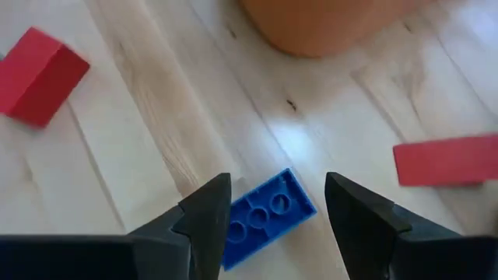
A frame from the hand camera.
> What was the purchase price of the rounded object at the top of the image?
The photo cannot show that.
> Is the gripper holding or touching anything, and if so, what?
The gripper's fingers are positioned on either side of a blue block, but it is not clear whether they are touching it.
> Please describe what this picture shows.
The picture shows a black gripper at the lower edge, a blue block with circular markings, red blocks and part of a rounded brownish-orange object on a light wooden surface.
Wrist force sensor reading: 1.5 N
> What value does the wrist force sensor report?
The wrist force sensor reports 1.5 N.
